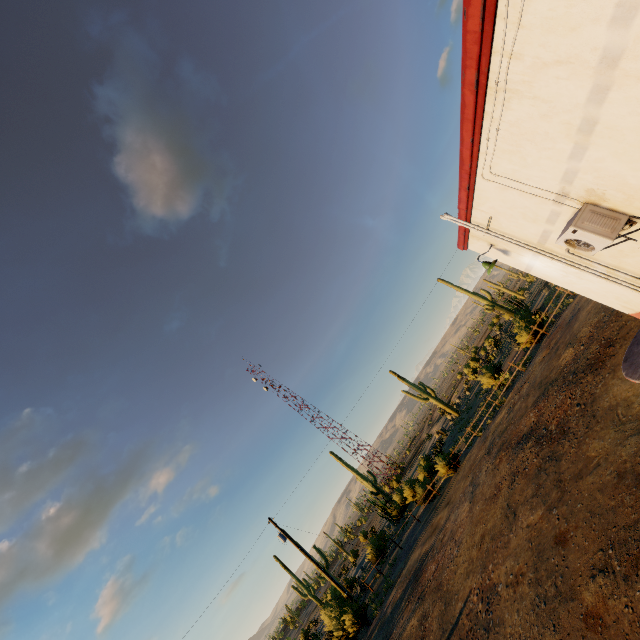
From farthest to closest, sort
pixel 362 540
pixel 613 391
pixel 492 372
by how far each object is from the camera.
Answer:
1. pixel 362 540
2. pixel 492 372
3. pixel 613 391

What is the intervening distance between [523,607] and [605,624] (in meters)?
2.33

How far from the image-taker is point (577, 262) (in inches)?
256

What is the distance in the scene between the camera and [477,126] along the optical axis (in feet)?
13.5

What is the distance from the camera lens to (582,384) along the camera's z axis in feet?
32.8

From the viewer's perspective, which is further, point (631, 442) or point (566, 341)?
point (566, 341)

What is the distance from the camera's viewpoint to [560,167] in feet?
13.6

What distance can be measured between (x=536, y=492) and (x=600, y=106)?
30.9 feet

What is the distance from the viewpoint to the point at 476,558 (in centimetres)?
1005

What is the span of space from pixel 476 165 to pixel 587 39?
2393mm

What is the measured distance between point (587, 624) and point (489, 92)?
7.83 m

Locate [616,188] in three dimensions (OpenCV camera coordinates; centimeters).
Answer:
(369, -164, 398)

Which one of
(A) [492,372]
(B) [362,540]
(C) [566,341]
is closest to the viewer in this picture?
(C) [566,341]

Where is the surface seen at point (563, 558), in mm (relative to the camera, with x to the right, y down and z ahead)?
(4842, 4743, 6363)

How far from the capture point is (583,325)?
43.1ft

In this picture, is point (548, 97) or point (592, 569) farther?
point (592, 569)

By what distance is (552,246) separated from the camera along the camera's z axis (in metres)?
6.39

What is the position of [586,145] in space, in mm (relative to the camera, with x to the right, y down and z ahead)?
(2991, -1959, 3592)

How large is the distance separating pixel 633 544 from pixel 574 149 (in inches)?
236

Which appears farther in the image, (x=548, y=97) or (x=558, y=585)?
(x=558, y=585)

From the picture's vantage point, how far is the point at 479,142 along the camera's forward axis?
4.41m

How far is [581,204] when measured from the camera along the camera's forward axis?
4641 millimetres

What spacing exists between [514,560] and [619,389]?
4.98 meters
